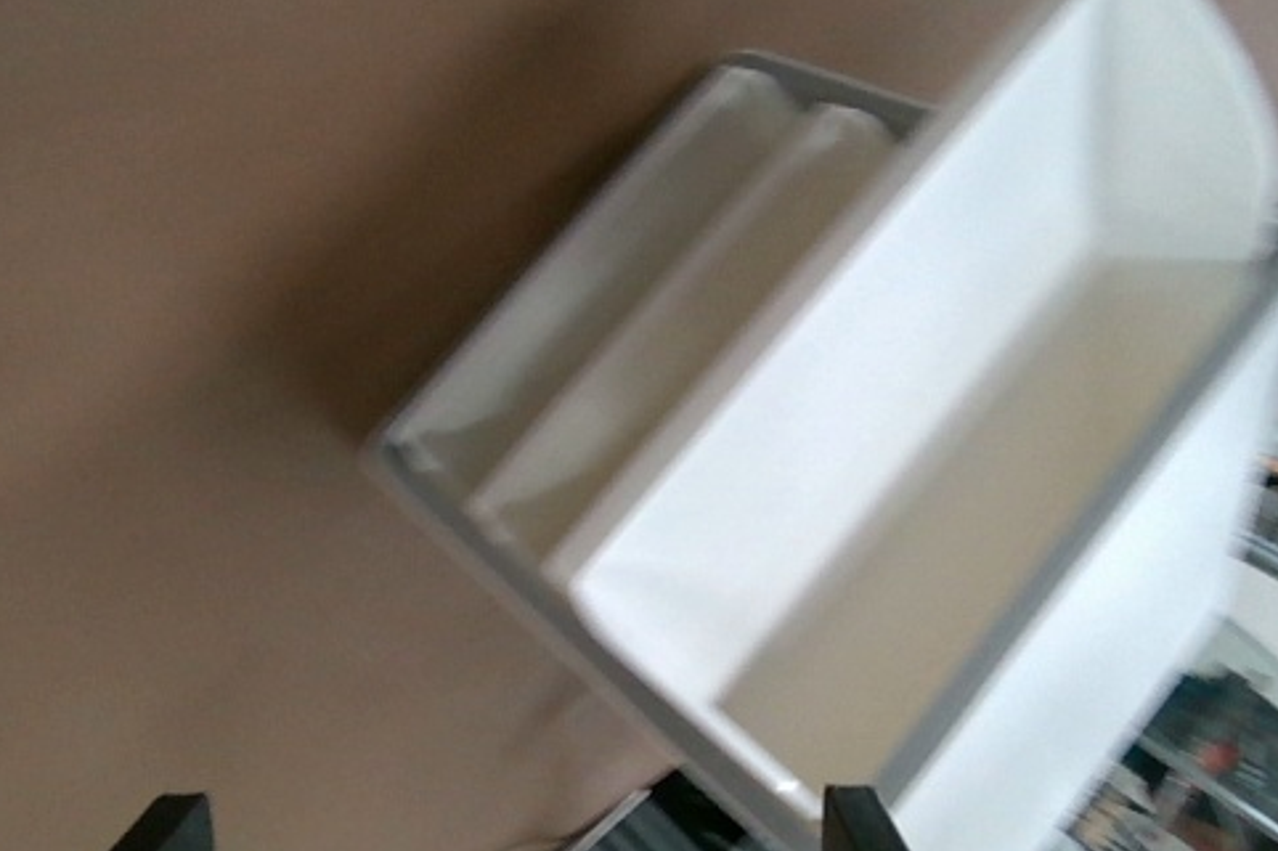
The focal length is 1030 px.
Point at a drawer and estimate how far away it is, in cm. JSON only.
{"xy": [929, 486], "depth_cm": 42.2}
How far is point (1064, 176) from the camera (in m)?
0.378
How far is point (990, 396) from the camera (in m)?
0.420
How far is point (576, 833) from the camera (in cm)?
85.4
